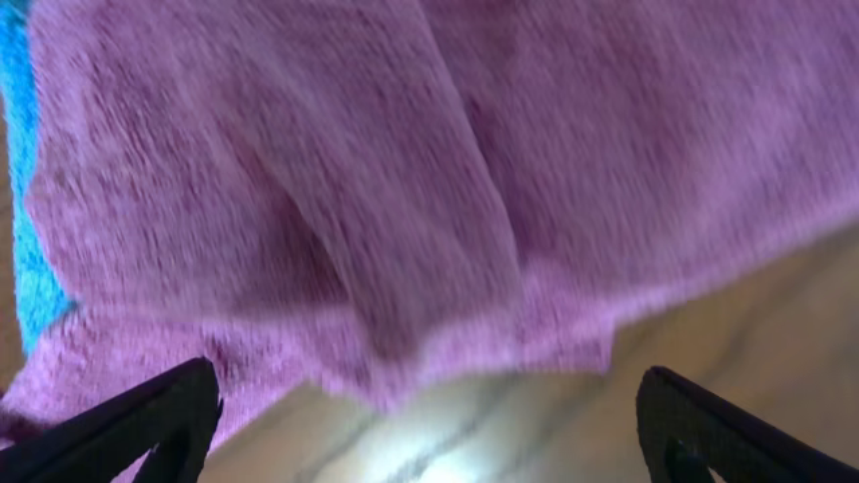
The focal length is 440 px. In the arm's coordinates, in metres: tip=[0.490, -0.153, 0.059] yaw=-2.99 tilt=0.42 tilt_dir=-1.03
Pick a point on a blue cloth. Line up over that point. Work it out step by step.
Blue cloth: at (43, 302)
Where the gripper would land: (435, 376)
Gap right in the image ≈ -0.137 m
Gap up in the image ≈ 0.011 m
Image right, in the arm's axes = (cos(yaw), sin(yaw)) = (cos(-2.99), sin(-2.99)) = (-0.989, -0.151)
Image up, in the arm's axes = (-sin(yaw), cos(yaw)) = (0.151, -0.989)
Move = gap right × image right + gap up × image up = -0.137 × (-0.989, -0.151) + 0.011 × (0.151, -0.989) = (0.137, 0.010) m
Target = tip + move = (0.490, -0.153) + (0.137, 0.010) = (0.627, -0.143) m
Length of the move = √(0.137² + 0.010²) = 0.137 m
Lined up already (within 0.02 m)? 0.137 ≥ 0.02, so no
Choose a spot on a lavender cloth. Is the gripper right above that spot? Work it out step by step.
Lavender cloth: at (373, 195)
Where the gripper would land: (435, 376)
Gap right in the image ≈ -0.011 m
Gap up in the image ≈ 0.044 m
Image right, in the arm's axes = (cos(yaw), sin(yaw)) = (cos(-2.99), sin(-2.99)) = (-0.989, -0.151)
Image up, in the arm's axes = (-sin(yaw), cos(yaw)) = (0.151, -0.989)
Move = gap right × image right + gap up × image up = -0.011 × (-0.989, -0.151) + 0.044 × (0.151, -0.989) = (0.018, -0.042) m
Target = tip + move = (0.490, -0.153) + (0.018, -0.042) = (0.508, -0.195) m
Length of the move = √(0.018² + (-0.042)²) = 0.046 m
Lined up (within 0.02 m)? 0.046 ≥ 0.02, so no
